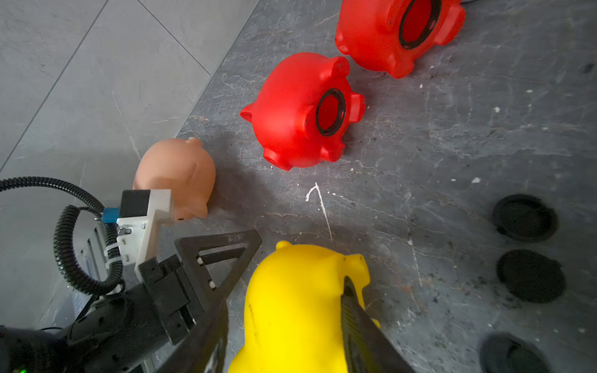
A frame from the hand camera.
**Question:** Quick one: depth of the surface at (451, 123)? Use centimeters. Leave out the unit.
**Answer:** 21.3

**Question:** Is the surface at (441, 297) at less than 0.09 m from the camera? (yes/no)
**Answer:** no

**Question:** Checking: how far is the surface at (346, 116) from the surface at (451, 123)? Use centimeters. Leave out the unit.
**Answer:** 10.5

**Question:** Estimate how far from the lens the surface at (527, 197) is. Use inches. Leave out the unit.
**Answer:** 6.6

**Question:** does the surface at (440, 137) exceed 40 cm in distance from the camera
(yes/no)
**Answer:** no

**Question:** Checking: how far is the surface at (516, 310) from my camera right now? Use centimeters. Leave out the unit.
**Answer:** 15.7

